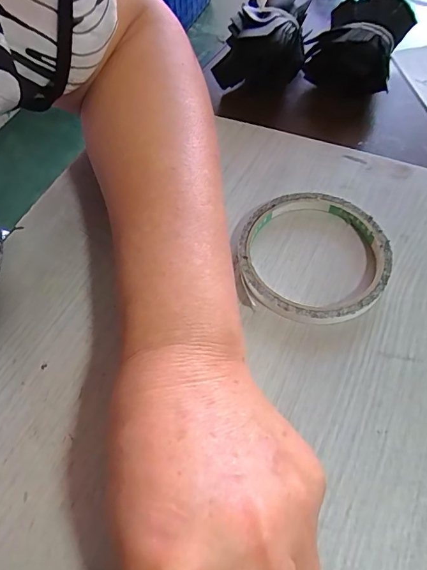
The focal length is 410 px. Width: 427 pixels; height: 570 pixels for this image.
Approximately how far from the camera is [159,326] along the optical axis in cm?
17.5

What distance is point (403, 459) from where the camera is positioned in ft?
0.64

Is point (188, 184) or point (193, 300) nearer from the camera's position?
point (193, 300)

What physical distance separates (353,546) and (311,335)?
3.83 inches

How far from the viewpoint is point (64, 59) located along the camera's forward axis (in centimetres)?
21.3

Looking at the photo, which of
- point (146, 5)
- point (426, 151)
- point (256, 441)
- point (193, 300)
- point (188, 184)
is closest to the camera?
point (256, 441)

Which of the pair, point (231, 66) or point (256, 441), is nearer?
point (256, 441)

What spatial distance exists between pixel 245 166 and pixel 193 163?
0.288 ft

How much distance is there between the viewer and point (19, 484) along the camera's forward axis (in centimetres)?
19.6

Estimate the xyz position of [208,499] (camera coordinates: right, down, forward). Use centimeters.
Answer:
(-0.2, 6.7, 12.8)

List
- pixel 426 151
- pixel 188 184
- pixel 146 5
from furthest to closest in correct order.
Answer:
pixel 426 151
pixel 146 5
pixel 188 184

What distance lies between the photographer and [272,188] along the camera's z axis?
0.28 m

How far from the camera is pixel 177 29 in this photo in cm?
24.7

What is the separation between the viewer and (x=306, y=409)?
0.681ft

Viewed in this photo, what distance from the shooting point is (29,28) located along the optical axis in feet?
0.65

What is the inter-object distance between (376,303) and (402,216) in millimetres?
66

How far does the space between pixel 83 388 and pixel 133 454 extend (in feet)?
0.27

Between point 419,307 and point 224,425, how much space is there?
14.1cm

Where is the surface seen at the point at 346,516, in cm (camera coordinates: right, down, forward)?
(5.9, 10.3, 18.4)

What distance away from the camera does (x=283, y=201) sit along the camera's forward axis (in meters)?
0.26

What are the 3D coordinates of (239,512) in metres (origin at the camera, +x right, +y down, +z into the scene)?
(0.008, 0.070, 0.127)

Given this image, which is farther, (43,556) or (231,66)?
(231,66)

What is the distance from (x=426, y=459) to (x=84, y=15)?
277 millimetres
